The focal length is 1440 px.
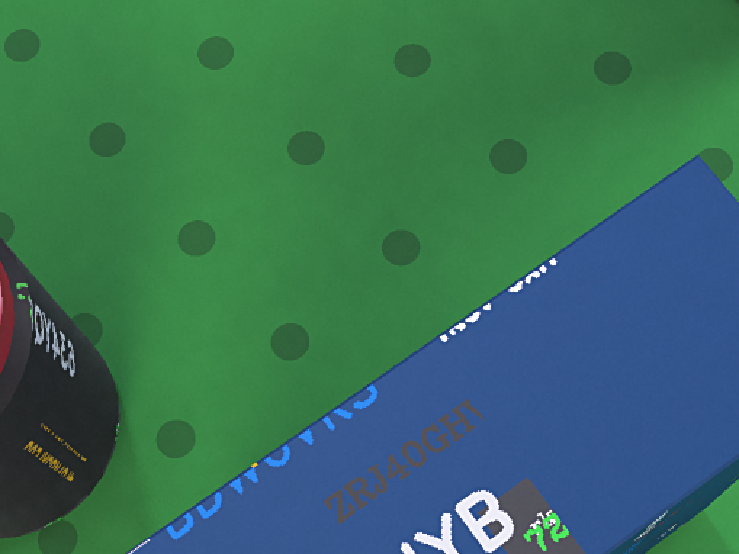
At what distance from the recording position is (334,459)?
0.305 meters

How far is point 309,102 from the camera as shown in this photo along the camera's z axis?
557 mm

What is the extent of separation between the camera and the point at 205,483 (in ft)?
1.681

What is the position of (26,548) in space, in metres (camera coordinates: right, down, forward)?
(-0.122, 0.097, 0.508)

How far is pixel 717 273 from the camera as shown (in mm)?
314

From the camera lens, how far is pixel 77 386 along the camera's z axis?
456 millimetres

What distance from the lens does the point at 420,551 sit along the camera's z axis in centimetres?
29.8

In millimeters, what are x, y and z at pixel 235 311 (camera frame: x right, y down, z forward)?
(-49, 13, 532)

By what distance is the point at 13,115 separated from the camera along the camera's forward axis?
561 mm

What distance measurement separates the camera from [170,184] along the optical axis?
0.549m

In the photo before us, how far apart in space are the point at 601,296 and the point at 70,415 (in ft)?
0.671

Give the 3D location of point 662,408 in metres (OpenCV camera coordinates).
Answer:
(0.062, 0.028, 0.305)

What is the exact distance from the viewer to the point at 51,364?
0.426 metres
